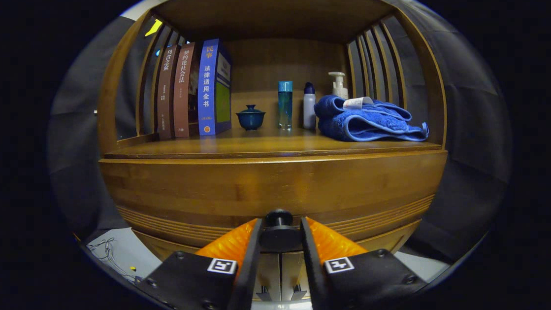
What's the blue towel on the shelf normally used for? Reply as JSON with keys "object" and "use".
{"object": "blue towel", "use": "drying or wiping"}
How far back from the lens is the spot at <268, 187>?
6.1 inches
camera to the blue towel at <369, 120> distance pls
7.5 inches
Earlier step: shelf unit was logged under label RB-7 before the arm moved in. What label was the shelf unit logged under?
Label RB-7
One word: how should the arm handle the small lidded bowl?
Gently
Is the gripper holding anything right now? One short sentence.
No, there's nothing between the gripper's fingers.
